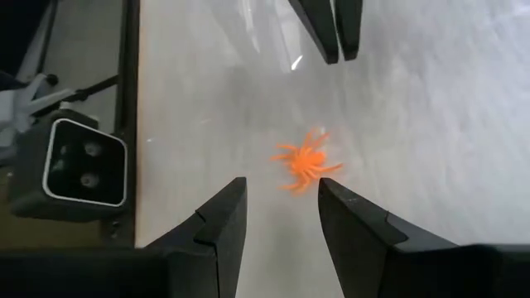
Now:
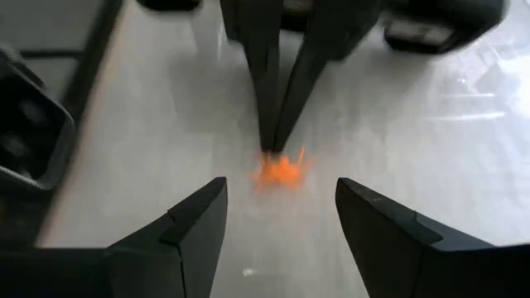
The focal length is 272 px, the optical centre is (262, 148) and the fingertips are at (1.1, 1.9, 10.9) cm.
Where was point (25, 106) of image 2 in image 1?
[89, 148]
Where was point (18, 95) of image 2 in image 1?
[80, 139]
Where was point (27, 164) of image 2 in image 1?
[105, 192]
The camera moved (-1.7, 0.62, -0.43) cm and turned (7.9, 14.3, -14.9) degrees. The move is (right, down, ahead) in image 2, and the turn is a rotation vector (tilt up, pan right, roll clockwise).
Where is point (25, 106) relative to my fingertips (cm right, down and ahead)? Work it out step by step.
Match in image 1: (89, 148)
Lens distortion: small
Without the rotation = (89, 148) rotated by (-7.9, -14.3, 14.9) degrees = (-23, 125)
Parallax in x = -23 - 25 = -48 px
Pixels from centre = -23 - 262 = -285 px
Depth = (focal length * move right - pixels from centre * move ahead) / parallax = (272 * (-1.7) - (-285) * (-0.43)) / (-48) = (-462.4 - 122.55) / (-48) = -584.95 / (-48) = 12.2 cm
Right of the camera: about -10.8 cm
Down from the camera: about -1.9 cm
From the fingertips = (right, down, depth) - fingertips = (-10.8, -1.9, 12.2) - (1.1, 1.9, 10.9) = (-11.9, -3.8, 1.3) cm
If I closed now, would that point be between the fingertips? no
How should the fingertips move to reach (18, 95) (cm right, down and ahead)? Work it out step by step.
Match in image 1: (80, 139)
Lens distortion: small
Without the rotation = (80, 139) rotated by (-7.9, -14.3, 14.9) degrees = (-32, 111)
Parallax in x = -32 - 18 = -50 px
Pixels from centre = -32 - 262 = -294 px
Depth = (focal length * move right - pixels from centre * move ahead) / parallax = (272 * (-1.7) - (-294) * (-0.43)) / (-50) = (-462.4 - 126.42) / (-50) = -588.82 / (-50) = 11.8 cm
Right of the camera: about -10.8 cm
Down from the camera: about -2.3 cm
From the fingertips = (right, down, depth) - fingertips = (-10.8, -2.3, 11.8) - (1.1, 1.9, 10.9) = (-11.9, -4.2, 0.9) cm
If I closed now, would that point be between the fingertips? no
